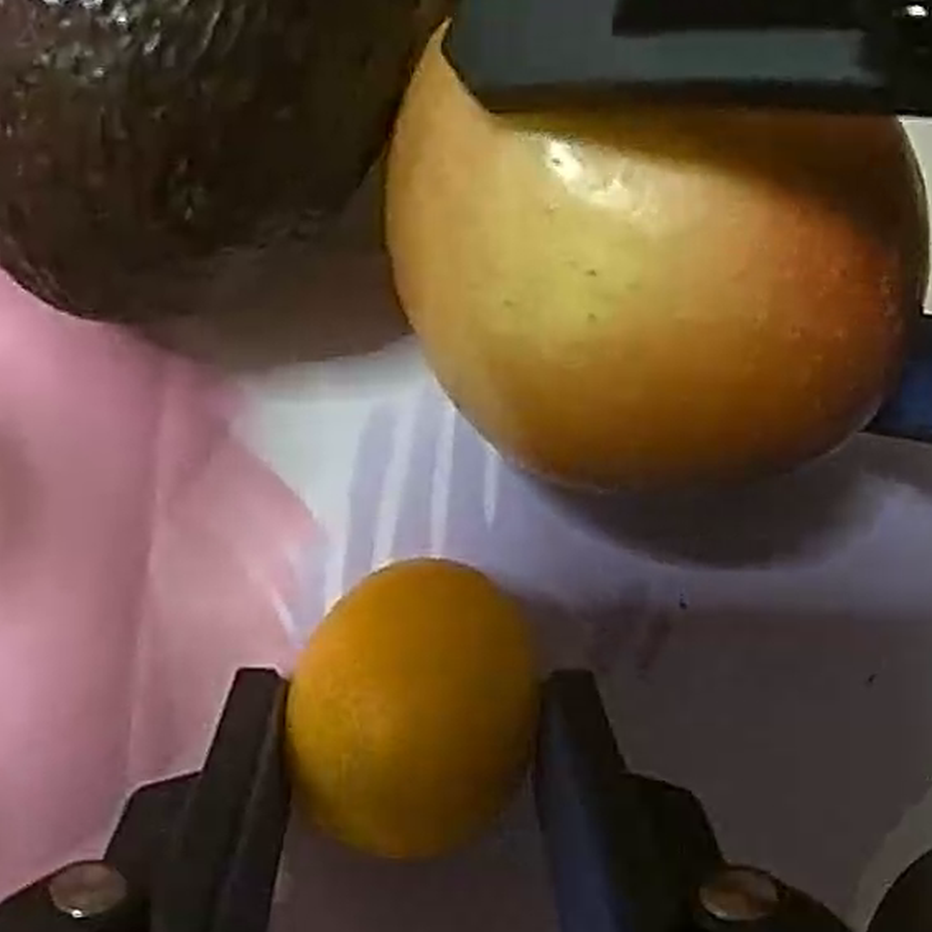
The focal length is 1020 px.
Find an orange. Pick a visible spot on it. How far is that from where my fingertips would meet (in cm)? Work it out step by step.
Where the fingertips would meet: pixel (395, 713), depth ~ 13.1 cm
Orange: pixel (415, 687), depth ~ 10.6 cm
Ahead = object depth - fingertip depth = 10.6 - 13.1 = -2.5 cm
Right of the fingertips ~ 0.2 cm
Down from the fingertips ~ -0.9 cm
Distance = sqrt(ahead**2 + right**2 + down**2) = sqrt((-2.5)**2 + 0.2**2 + (-0.9)**2) = 2.7 cm
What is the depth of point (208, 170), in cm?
10.0
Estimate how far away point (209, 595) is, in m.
0.118
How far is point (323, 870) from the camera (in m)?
0.114
